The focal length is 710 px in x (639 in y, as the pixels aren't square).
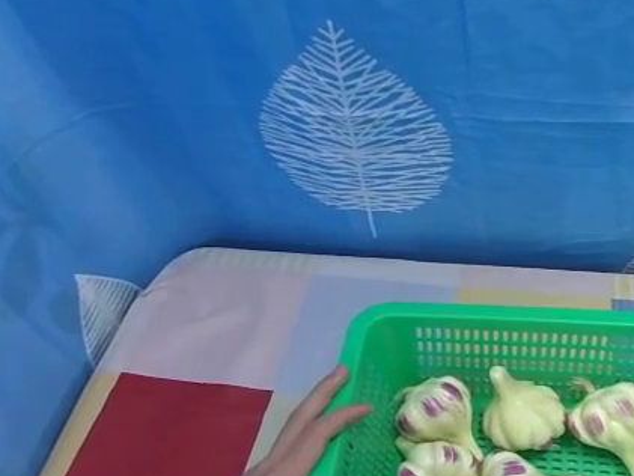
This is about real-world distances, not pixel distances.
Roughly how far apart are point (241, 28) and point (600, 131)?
0.288 metres

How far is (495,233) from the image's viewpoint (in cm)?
67.3

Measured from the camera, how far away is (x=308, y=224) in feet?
2.347

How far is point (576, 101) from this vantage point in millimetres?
513

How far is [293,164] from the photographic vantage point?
65.1cm

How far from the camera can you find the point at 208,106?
0.620 meters

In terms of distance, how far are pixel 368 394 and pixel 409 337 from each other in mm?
59

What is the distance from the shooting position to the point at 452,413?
0.521 m

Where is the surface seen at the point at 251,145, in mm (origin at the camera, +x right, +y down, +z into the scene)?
(-57, -93, 652)

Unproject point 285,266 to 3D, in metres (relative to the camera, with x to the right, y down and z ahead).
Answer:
(-0.031, 0.032, 0.733)

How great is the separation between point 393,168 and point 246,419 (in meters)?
0.271

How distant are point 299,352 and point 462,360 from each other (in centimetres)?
16.7

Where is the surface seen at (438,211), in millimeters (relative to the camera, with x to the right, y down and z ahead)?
(116, -28, 664)

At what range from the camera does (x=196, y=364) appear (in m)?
0.658

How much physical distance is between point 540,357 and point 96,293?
410 mm

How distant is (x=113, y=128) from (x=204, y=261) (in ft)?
0.594

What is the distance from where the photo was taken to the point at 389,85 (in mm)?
544

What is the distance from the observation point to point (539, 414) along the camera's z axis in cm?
50.5
